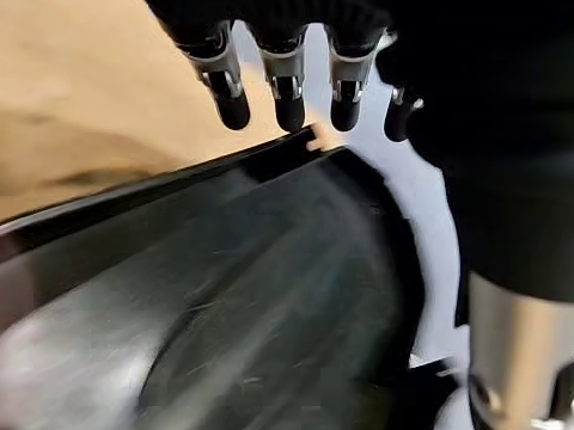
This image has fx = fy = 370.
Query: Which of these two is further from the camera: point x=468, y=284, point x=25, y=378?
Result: point x=25, y=378
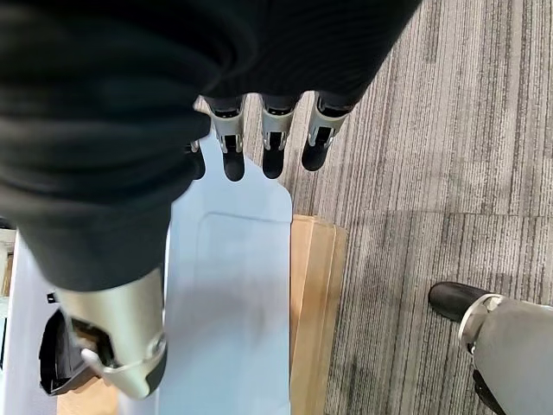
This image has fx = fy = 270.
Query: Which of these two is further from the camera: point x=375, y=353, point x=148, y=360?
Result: point x=375, y=353
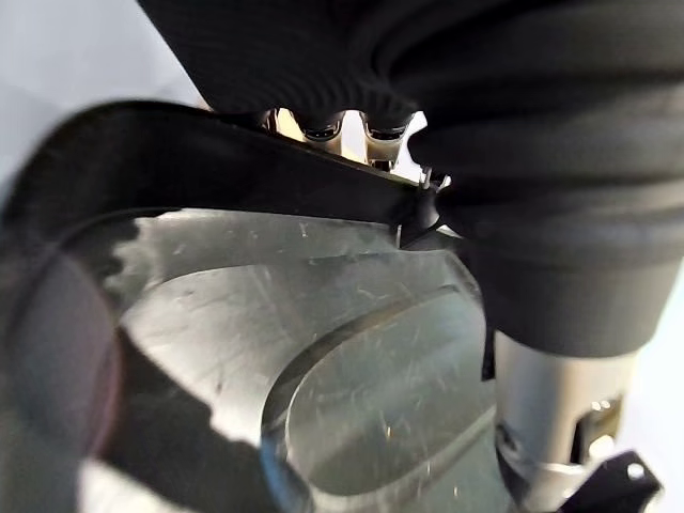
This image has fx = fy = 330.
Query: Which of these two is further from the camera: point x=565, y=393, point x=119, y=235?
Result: point x=119, y=235
